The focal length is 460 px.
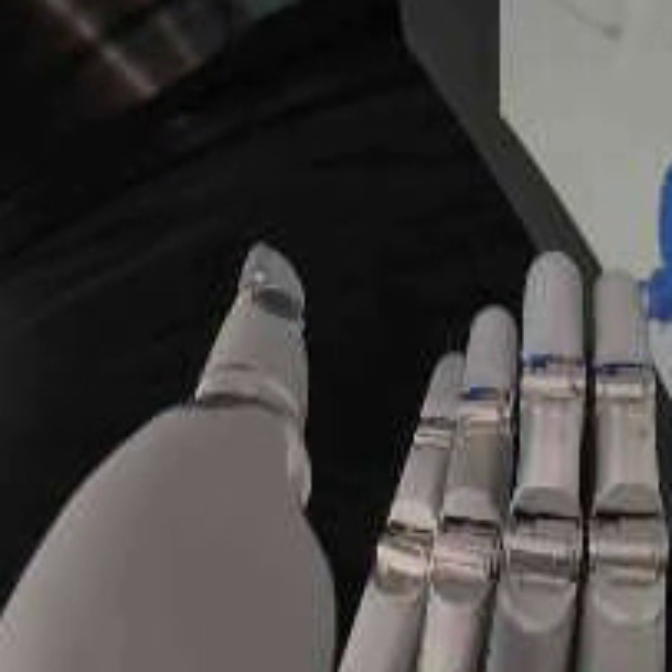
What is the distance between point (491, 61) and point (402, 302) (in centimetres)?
51.5

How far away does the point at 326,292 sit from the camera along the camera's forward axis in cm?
92.8

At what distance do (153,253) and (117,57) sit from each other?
0.495 m

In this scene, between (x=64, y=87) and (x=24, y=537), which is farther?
(x=64, y=87)

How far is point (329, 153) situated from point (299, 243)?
0.834 feet

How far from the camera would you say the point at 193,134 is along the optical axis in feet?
4.280

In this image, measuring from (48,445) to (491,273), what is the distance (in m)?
1.063

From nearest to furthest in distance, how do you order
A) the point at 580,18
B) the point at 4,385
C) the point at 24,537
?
the point at 580,18
the point at 24,537
the point at 4,385

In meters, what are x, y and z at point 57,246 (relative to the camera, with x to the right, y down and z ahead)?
(-0.938, -0.282, 1.371)

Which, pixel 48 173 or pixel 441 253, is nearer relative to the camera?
pixel 441 253

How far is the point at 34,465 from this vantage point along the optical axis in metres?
0.947

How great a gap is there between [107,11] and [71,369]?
0.800 meters

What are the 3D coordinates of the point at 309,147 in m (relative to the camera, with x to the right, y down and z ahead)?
(-0.068, -0.405, 1.182)

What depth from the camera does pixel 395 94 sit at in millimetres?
1207

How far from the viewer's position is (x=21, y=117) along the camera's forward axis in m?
1.211

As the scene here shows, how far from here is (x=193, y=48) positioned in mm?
1166

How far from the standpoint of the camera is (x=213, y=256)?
1.078 m

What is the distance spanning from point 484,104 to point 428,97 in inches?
32.84

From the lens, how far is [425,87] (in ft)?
3.908

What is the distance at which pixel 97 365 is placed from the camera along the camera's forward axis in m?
1.029

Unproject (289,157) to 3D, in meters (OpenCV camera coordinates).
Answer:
(-0.120, -0.385, 1.184)

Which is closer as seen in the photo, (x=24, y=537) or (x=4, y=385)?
(x=24, y=537)

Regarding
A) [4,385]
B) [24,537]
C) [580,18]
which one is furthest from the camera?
[4,385]
